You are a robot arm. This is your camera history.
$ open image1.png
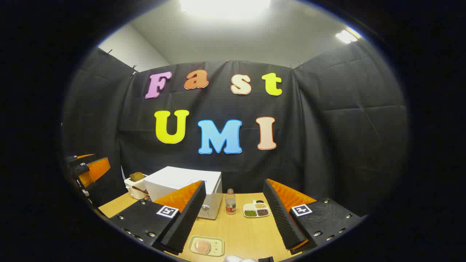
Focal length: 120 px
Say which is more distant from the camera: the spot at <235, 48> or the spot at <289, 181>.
spot at <235, 48>
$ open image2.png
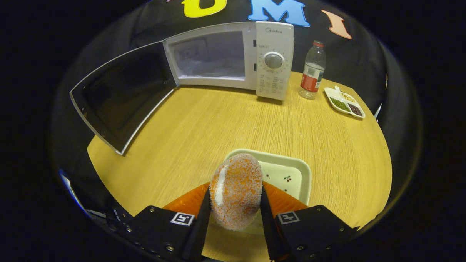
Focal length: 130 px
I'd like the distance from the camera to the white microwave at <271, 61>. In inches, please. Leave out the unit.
8
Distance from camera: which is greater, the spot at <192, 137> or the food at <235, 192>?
spot at <192, 137>
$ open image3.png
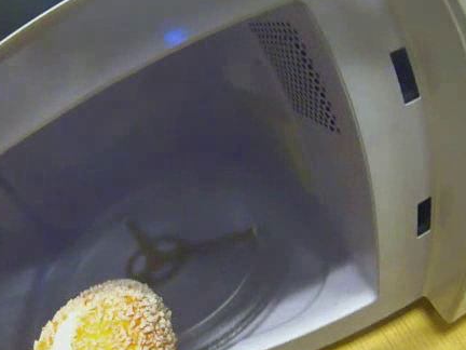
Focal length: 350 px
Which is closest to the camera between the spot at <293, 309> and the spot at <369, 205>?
spot at <369, 205>
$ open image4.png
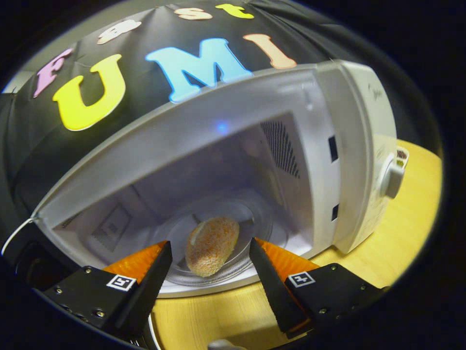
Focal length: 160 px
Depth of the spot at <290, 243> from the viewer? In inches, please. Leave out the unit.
7
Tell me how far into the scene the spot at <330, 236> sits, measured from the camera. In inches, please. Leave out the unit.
6
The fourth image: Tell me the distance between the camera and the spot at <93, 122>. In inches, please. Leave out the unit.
13
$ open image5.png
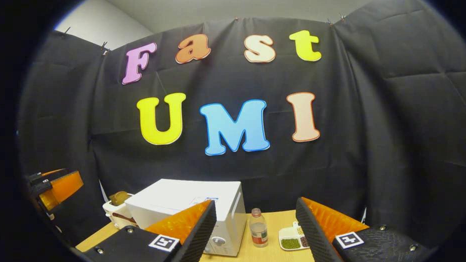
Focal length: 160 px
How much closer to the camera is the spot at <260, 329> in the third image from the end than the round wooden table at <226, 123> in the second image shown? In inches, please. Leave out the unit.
3
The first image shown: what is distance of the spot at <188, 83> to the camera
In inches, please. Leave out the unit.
35
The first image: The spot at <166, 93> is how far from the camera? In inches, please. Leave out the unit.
34
